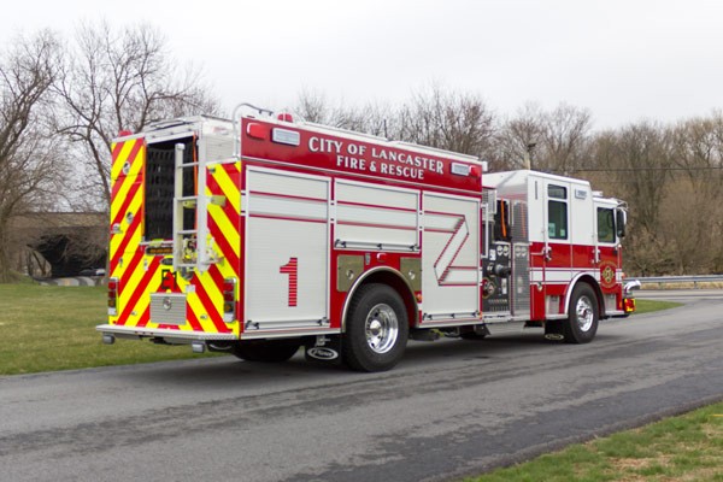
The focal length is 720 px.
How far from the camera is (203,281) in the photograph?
8047 mm

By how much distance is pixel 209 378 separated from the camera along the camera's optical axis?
879 centimetres

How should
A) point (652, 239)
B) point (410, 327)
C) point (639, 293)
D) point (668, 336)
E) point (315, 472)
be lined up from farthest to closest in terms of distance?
point (652, 239) > point (639, 293) > point (668, 336) > point (410, 327) > point (315, 472)

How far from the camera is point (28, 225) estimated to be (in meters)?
43.3

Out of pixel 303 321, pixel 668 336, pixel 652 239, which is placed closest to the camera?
pixel 303 321

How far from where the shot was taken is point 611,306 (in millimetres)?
13656

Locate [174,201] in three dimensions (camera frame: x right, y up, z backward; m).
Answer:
(-2.19, 0.46, -8.41)

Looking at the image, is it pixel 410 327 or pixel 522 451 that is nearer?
pixel 522 451

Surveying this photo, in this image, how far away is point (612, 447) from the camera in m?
5.28

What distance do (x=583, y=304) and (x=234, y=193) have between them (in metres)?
7.68

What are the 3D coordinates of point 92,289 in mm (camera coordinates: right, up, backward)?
(-11872, -2151, -31719)

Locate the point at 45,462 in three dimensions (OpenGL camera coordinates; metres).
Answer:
(-2.22, -1.55, -5.06)

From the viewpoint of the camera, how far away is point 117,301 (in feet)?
29.3

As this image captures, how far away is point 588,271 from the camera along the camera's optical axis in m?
13.1

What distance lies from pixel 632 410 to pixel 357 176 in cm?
426

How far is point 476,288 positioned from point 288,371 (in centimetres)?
317

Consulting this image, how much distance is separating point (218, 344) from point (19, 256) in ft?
189

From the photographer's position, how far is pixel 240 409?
6.94m

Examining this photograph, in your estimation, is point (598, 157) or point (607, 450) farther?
point (598, 157)

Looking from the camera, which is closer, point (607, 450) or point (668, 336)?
point (607, 450)

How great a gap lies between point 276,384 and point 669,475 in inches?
189

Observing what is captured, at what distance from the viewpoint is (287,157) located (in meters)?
8.37

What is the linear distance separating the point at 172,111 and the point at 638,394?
28.3 metres
